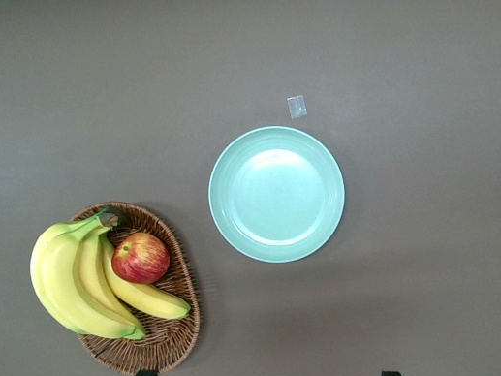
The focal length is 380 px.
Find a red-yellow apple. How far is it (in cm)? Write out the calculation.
Location: (140, 261)
Endpoints: (122, 278), (160, 240)
Apparent size = √((160 - 122)² + (278 - 240)²) = 54 px
Real size ≈ 7.3 cm
Distance from the camera = focal length × real size / apparent size = 380 × 7.3 / 54 = 51.4 cm
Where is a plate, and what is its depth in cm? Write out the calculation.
Location: (277, 194)
Endpoints: (208, 194), (344, 194)
Apparent size = 344 - 208 = 136 px
Real size ≈ 19.6 cm
Distance from the camera = focal length × real size / apparent size = 380 × 19.6 / 136 = 54.8 cm
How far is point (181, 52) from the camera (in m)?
0.54
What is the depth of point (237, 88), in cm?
54.6
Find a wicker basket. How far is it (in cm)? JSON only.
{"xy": [168, 343], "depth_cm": 59.7}
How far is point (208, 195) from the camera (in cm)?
57.3
